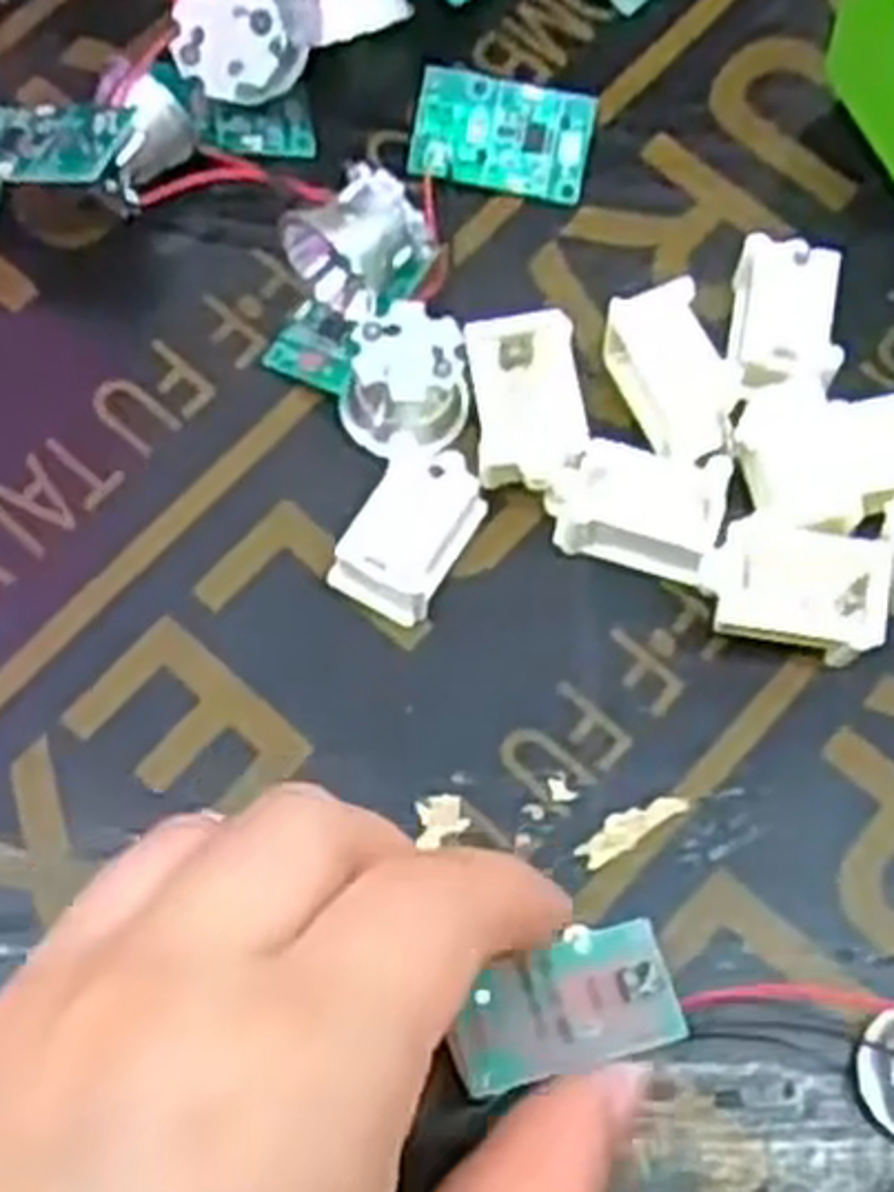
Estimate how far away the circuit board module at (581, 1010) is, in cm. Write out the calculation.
Edge pixels: (448, 1040), (671, 974)
Physical size ≈ 3.5 cm
Apparent size = sqrt((671 - 448)^2 + (1040 - 974)^2) = 233 px
Focal length ≈ 1550 px
Distance from the camera = focal length * physical size / apparent size = 1550 * 3.5 / 233 = 23.3 cm
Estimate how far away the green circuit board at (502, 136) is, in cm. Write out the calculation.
Edge pixels: (413, 118), (589, 154)
Physical size ≈ 3.4 cm
Apparent size = sqrt((589 - 413)^2 + (154 - 118)^2) = 180 px
Distance from the camera = focal length * physical size / apparent size = 1550 * 3.4 / 180 = 29.3 cm
